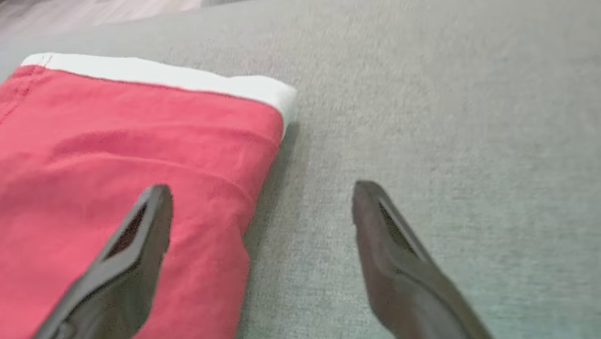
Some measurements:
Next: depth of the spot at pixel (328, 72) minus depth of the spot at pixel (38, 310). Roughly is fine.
~119 mm

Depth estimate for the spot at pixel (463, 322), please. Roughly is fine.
~74 mm

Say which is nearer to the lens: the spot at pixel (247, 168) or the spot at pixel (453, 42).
the spot at pixel (247, 168)

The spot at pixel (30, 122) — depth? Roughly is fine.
~198 mm

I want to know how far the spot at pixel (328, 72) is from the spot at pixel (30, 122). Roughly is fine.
~158 mm

